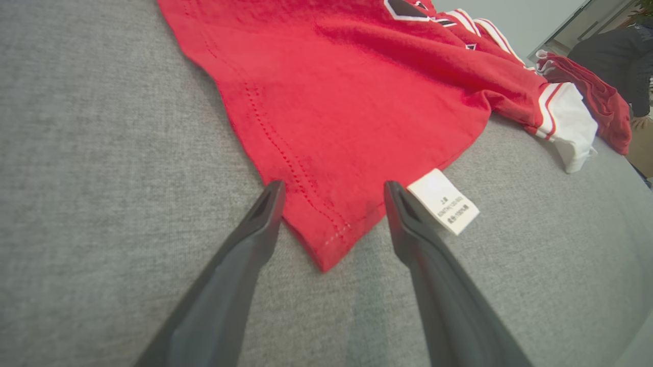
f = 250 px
depth of the white care label (inches)	5
the red cloth garment at pixel <561, 70> observed depth (inches)	14
